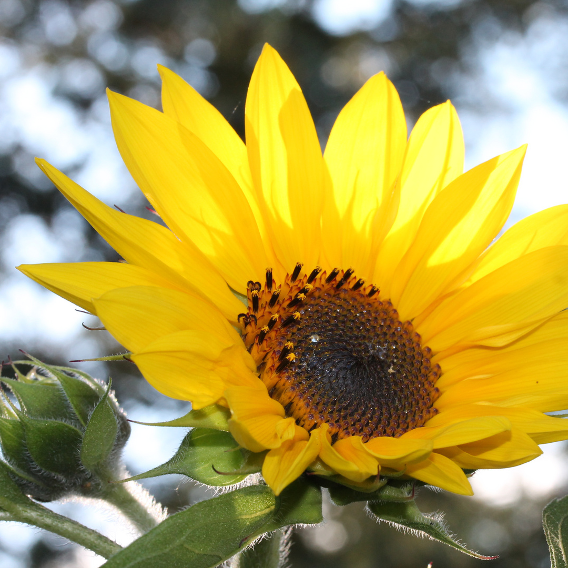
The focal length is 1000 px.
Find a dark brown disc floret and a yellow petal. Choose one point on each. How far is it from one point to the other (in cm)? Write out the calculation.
Dark brown disc floret: pixel (339, 354), depth ~ 24.3 cm
Yellow petal: pixel (284, 160), depth ~ 23.0 cm
Offset in the image plane ~ 4.7 cm
Depth offset = 24.3 - 23.0 = 1.3 cm
Straight-line distance = sqrt(offset in the image plane**2 + depth offset**2) = sqrt(4.7**2 + 1.3**2) = 4.9 cm
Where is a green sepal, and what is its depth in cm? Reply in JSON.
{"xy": [207, 459], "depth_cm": 19.0}
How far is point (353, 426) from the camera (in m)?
0.230
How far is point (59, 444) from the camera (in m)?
0.212
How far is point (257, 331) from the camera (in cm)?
22.8
